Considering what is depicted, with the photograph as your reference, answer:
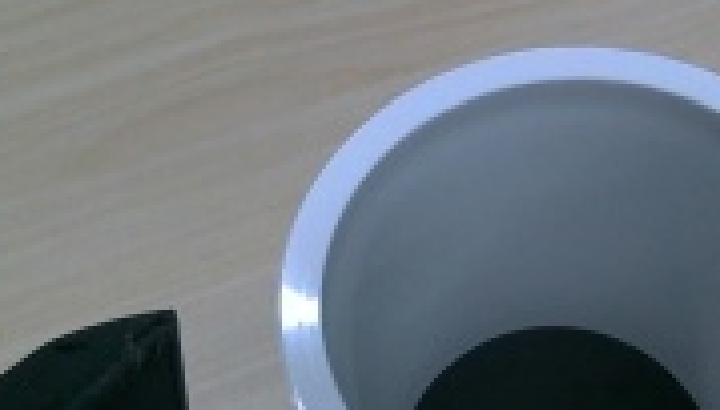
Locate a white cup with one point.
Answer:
[593, 359]

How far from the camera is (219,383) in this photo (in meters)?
0.22

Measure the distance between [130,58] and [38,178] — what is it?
4.9 cm

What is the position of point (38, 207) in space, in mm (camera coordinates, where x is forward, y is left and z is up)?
(264, 86, -2)

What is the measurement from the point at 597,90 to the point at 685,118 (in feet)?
0.05

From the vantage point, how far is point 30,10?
0.31m

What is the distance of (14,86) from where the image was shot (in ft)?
0.96

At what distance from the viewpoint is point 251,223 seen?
25.0cm

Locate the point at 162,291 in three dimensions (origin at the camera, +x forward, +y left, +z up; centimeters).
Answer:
(24.1, 5.0, -2.3)

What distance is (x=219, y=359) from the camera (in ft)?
0.74

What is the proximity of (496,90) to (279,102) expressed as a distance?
0.14m

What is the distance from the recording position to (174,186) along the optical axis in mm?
261

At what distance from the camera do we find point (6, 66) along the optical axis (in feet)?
0.98

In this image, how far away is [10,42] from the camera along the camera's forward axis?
1.002 ft
